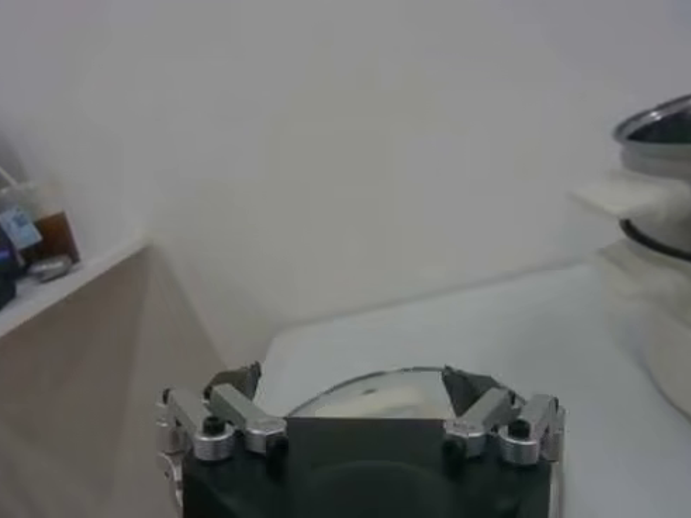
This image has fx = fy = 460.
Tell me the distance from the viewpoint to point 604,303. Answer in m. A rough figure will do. 0.53m
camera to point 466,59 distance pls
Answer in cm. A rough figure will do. 58cm
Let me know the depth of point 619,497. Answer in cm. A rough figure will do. 30cm
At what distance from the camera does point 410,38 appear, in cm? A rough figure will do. 58cm
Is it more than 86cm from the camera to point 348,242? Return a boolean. False
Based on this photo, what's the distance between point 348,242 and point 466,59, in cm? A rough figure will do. 28cm
